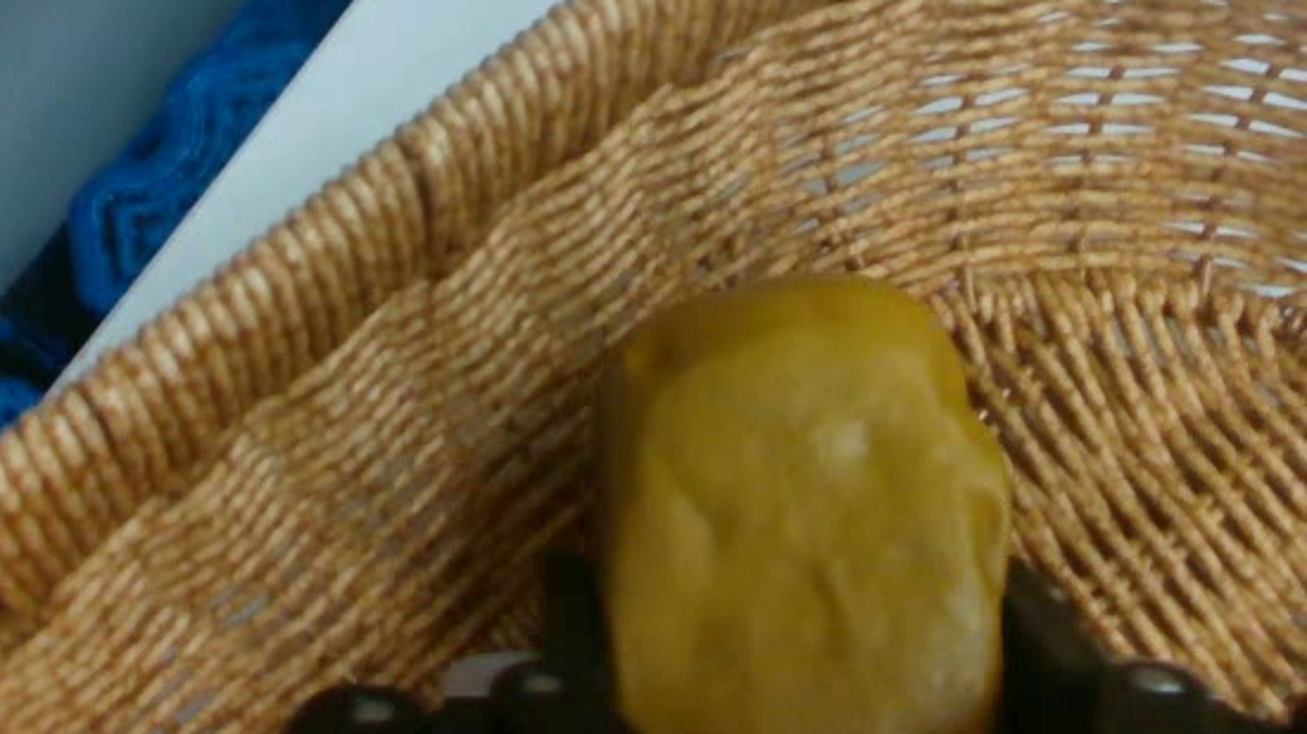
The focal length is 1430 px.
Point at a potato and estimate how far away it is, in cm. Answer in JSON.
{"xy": [809, 547], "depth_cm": 15.2}
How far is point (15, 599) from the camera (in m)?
0.182
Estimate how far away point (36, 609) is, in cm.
18.5
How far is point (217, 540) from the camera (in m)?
0.198
